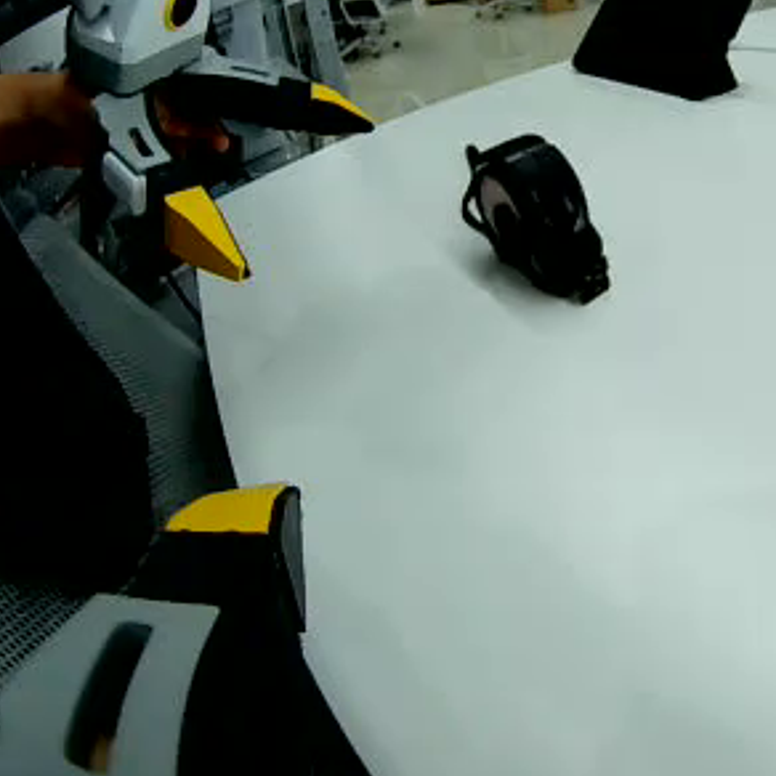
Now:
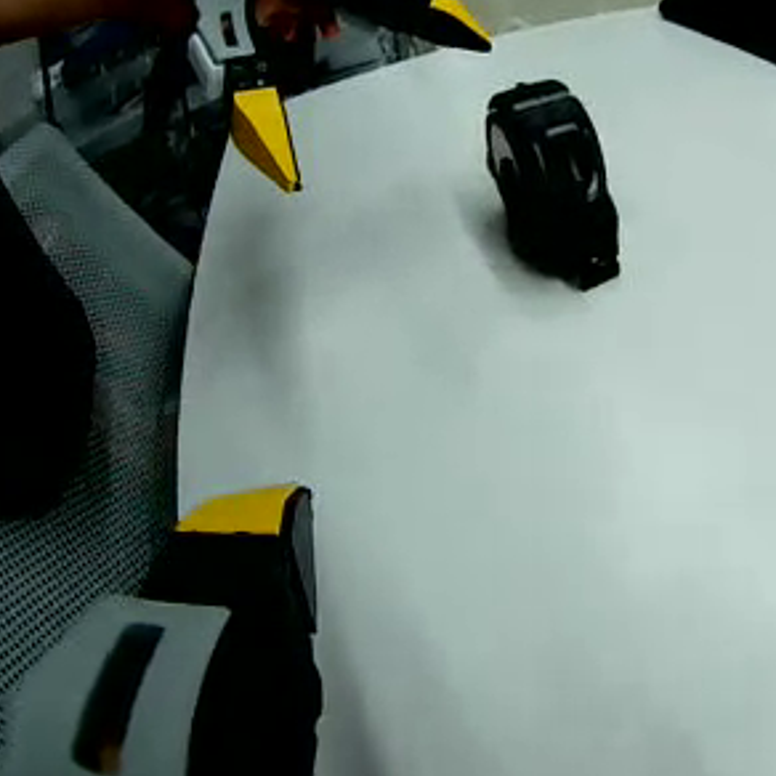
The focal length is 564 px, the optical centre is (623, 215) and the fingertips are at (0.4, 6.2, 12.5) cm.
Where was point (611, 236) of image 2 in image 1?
[598, 257]
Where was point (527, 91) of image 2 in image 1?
[512, 146]
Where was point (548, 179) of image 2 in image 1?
[545, 215]
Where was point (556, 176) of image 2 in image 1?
[552, 212]
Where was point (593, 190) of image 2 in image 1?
[580, 221]
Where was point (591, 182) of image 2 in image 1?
[578, 214]
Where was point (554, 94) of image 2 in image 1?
[535, 145]
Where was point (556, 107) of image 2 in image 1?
[542, 155]
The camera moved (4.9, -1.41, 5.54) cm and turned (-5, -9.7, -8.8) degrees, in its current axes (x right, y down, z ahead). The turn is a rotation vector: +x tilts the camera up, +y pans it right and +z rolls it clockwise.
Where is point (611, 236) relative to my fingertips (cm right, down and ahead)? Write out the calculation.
Match in image 1: (598, 257)
Lens distortion: small
Corrected for the turn = (598, 257) rotated by (5, 9.7, 8.8) degrees = (691, 211)
Disparity in x = 691 - 611 = 80 px
Pixels from centre = 691 - 623 = 68 px
Depth = (focal length * move right - pixels from centre * move ahead) / disparity = (564 * 4.9 - 68 * 5.54) / 80 = (2763.6 - 376.72) / 80 = 2386.88 / 80 = 29.8 cm
Right of the camera = (x - centre x) * depth / focal length = (611 - 623) * 29.8 / 564 = -0.6 cm
Down from the camera = (y - centre y) * depth / focal length = (236 - 215) * 29.8 / 564 = 1.1 cm
From the fingertips = (right, down, depth) - fingertips = (-0.6, 1.1, 29.8) - (0.4, 6.2, 12.5) = (-1.0, -5.1, 17.3) cm
Would closing now pinch that exact spot? no
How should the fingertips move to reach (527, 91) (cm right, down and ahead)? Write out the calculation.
Match in image 1: (512, 146)
Lens distortion: small
Corrected for the turn = (512, 146) rotated by (5, 9.7, 8.8) degrees = (623, 88)
Disparity in x = 623 - 527 = 96 px
Pixels from centre = 623 - 623 = 0 px
Depth = (focal length * move right - pixels from centre * move ahead) / disparity = (564 * 4.9 - 0 * 5.54) / 96 = (2763.6 - 0) / 96 = 2763.6 / 96 = 28.8 cm
Right of the camera ≈ -5.1 cm
Down from the camera ≈ -6.5 cm
From the fingertips = (right, down, depth) - fingertips = (-5.1, -6.5, 28.8) - (0.4, 6.2, 12.5) = (-5.5, -12.7, 16.3) cm
Would closing now pinch that exact spot? no
